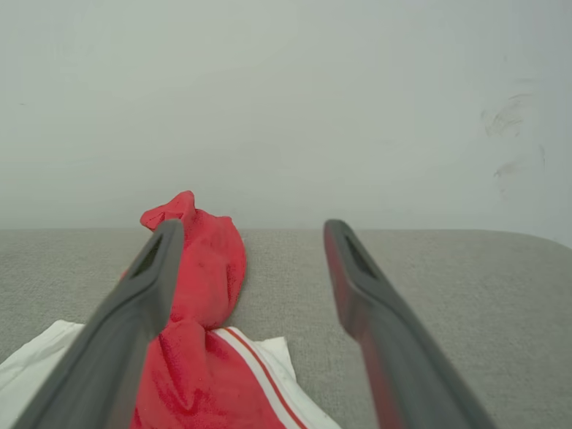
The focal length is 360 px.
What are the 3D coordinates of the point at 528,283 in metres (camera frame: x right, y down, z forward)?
(0.237, 0.068, 0.369)

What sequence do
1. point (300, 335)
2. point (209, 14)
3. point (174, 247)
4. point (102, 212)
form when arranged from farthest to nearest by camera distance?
point (102, 212) → point (209, 14) → point (300, 335) → point (174, 247)

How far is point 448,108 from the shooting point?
587 millimetres

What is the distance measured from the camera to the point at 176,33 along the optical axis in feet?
1.78

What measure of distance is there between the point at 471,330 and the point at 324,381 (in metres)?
0.14

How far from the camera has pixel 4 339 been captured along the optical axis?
274 millimetres

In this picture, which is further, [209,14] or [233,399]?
[209,14]

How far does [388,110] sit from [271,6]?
24.3 cm

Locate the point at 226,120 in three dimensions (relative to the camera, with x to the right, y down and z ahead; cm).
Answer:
(-10.2, -16.0, 59.9)

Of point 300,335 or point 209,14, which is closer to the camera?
point 300,335

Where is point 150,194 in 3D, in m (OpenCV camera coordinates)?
(-0.257, -0.038, 0.655)

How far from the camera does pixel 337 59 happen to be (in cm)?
55.9

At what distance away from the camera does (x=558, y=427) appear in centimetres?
23.2

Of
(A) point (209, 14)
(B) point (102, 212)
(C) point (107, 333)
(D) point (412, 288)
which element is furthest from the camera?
(B) point (102, 212)

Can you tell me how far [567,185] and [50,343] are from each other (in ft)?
2.55

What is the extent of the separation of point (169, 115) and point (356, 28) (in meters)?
0.33

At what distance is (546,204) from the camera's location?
651 mm

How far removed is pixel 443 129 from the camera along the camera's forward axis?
601 mm

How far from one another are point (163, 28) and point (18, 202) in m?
0.46

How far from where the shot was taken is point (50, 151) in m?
0.62

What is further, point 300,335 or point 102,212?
point 102,212

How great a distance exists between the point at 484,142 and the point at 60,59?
721mm

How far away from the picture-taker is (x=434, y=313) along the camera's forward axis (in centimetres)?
32.3
